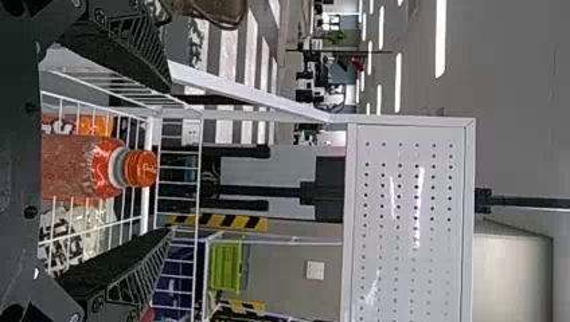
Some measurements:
- how far away is pixel x=227, y=201 from the camera in this shot
- approximately 1.71 metres
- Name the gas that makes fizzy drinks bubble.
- Carbon dioxide
- Depth to pixel x=483, y=140, please.
- approximately 2.73 metres
- Range to pixel x=436, y=27?
- approximately 4.13 metres
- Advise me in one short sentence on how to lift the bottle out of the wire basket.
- Grip it firmly around the body without squeezing too hard, and keep it clear of the basket's wires.
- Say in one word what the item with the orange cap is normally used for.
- Drinking
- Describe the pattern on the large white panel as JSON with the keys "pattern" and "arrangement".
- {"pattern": "small dark holes", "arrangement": "regular rows"}
- Find the distance between pixel x=485, y=247 and pixel x=503, y=22.
- approximately 2.12 metres
